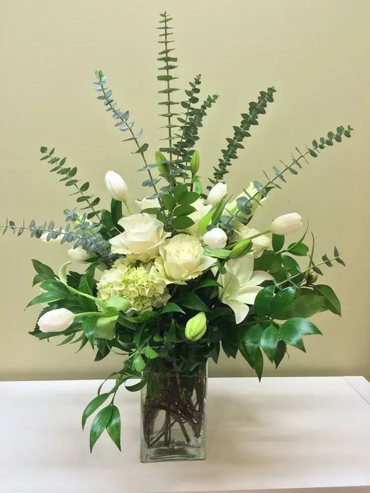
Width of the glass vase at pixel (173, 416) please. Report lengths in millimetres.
About 115 millimetres across.
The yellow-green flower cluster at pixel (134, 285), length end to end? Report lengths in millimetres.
close to 112 millimetres
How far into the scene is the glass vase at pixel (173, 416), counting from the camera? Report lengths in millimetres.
About 1238 millimetres.
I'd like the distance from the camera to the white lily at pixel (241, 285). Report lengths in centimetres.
Around 116.0 centimetres.
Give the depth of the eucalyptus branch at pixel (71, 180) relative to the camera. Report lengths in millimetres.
The eucalyptus branch at pixel (71, 180) sits about 1202 millimetres away.
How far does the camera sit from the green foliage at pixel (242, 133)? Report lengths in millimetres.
About 1214 millimetres.
